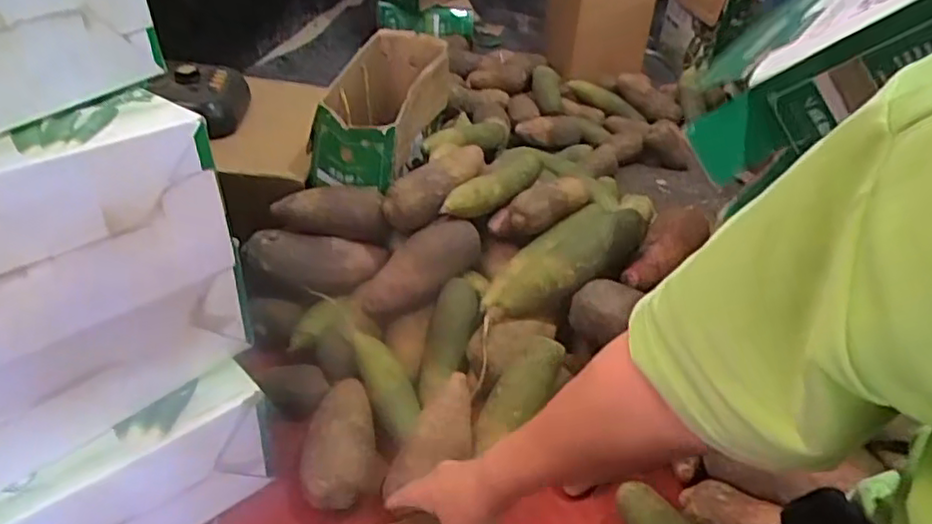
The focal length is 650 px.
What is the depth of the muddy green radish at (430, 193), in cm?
90.7
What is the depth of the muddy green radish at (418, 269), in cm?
86.0
